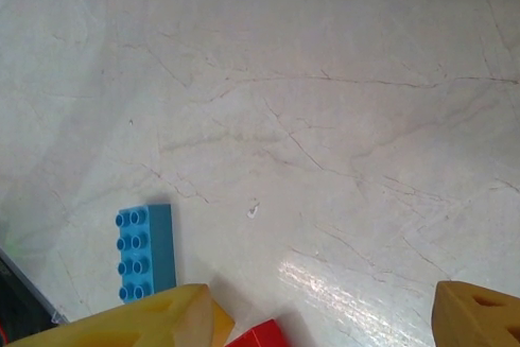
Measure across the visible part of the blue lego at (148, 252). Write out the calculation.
Real span ~ 3.7 cm
Edge pixels: (120, 254), (174, 251)
Span in pixels = sqrt((174 - 120)**2 + (254 - 251)**2) = 54 px
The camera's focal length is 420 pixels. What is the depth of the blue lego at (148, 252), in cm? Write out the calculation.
Distance = focal length * real span / span in pixels = 420 * 3.7 / 54 = 28.8 cm
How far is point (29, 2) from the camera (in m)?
0.420
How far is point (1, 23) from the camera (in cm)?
44.6
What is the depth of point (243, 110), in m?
0.265
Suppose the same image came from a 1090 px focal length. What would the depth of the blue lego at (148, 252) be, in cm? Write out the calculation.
Distance = focal length * real span / span in pixels = 1090 * 3.7 / 54 = 74.7 cm
